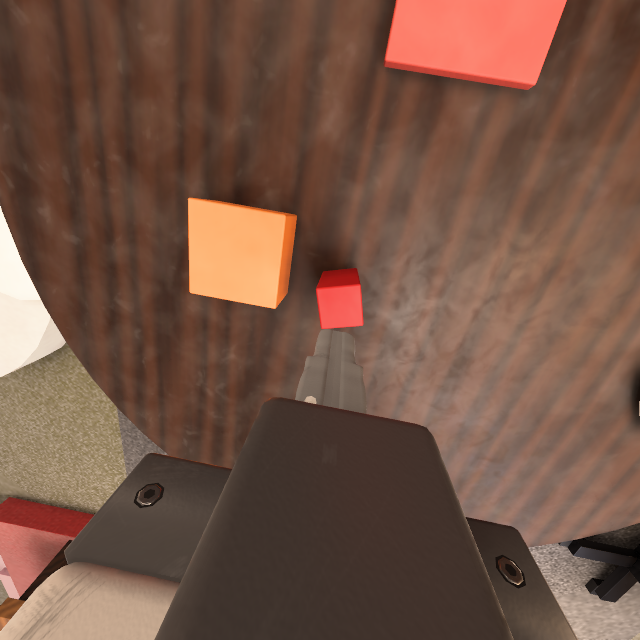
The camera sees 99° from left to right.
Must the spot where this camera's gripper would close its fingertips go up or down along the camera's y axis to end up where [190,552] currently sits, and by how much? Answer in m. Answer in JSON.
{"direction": "down", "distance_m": 0.023}

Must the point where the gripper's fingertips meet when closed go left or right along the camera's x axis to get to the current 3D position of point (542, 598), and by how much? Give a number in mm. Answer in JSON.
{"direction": "right", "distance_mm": 28}

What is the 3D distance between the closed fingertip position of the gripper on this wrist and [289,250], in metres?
0.153

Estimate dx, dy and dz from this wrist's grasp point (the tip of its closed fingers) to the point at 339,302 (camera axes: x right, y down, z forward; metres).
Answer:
(0.008, -0.030, 0.074)

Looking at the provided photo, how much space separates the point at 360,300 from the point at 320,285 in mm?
39

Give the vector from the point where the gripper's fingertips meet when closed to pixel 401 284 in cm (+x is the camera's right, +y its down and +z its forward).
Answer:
(8.4, -5.5, 14.3)

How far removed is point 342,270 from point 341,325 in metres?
0.080

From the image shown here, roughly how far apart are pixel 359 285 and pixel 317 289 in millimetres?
37

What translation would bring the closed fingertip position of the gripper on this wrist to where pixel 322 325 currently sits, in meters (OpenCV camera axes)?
(-0.007, -0.009, 0.084)

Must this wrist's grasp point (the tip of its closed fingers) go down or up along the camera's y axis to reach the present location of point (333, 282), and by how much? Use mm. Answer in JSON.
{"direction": "up", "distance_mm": 49}

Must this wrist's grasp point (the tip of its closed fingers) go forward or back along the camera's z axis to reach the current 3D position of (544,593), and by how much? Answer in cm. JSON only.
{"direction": "back", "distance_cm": 12.2}

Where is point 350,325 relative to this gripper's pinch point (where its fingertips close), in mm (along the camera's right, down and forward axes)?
(19, -9, 81)

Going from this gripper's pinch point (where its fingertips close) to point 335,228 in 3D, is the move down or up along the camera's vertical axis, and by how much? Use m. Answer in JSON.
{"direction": "up", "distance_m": 0.114}

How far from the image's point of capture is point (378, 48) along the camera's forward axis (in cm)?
23.8

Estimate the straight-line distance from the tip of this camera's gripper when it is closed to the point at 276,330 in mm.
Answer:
190

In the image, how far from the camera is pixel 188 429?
421 millimetres

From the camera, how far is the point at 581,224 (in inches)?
10.75

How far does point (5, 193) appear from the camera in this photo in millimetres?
314

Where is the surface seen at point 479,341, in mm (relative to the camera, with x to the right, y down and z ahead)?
(193, 26, 327)

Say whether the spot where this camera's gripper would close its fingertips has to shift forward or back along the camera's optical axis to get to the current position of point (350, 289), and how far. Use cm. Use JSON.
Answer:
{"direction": "forward", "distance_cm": 6.9}
